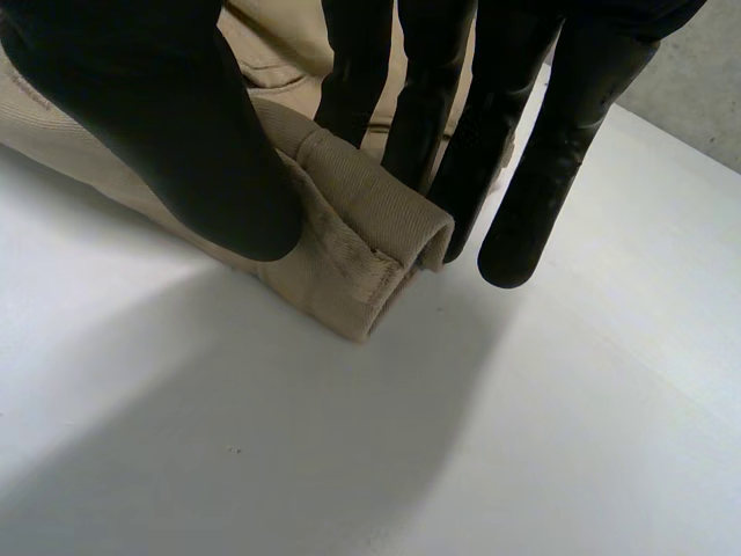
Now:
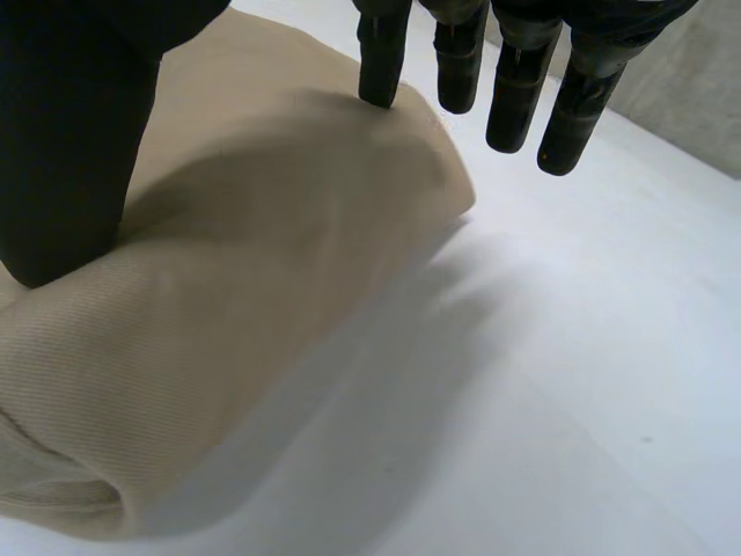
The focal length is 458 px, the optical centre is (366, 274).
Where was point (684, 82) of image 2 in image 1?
out of view
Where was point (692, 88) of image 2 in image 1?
out of view
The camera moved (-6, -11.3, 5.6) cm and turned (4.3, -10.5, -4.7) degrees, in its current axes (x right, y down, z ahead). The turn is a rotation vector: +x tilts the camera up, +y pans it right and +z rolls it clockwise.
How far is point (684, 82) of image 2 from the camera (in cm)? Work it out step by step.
In image 1: out of view, so can't triangulate
Depth by eye ≈ 55.3 cm
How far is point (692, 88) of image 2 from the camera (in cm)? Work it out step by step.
In image 1: out of view, so can't triangulate
Depth by eye ≈ 54.9 cm
